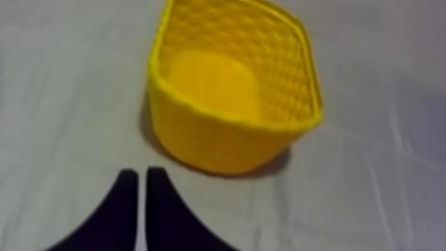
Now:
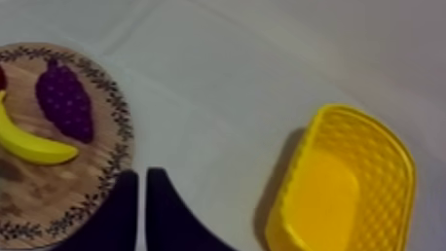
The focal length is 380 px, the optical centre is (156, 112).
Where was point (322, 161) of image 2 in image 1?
[204, 59]
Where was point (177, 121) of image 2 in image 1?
[37, 52]
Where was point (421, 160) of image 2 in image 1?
[319, 47]
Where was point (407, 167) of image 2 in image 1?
[295, 31]
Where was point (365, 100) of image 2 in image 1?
hidden
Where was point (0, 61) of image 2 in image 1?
out of view
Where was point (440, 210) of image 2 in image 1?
[359, 89]
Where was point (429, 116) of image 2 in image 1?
[311, 0]
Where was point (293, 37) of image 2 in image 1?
out of view
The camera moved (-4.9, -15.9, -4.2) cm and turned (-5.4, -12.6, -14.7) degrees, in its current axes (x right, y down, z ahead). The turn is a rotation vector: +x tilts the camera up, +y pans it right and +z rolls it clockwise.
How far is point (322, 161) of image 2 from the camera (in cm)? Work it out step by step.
Match in image 1: (204, 59)
Lens distortion: too large to triangulate
Depth by eye ≈ 52.1 cm
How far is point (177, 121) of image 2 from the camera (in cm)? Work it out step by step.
Match in image 1: (37, 52)
Lens distortion: too large to triangulate
Depth by eye ≈ 52.2 cm
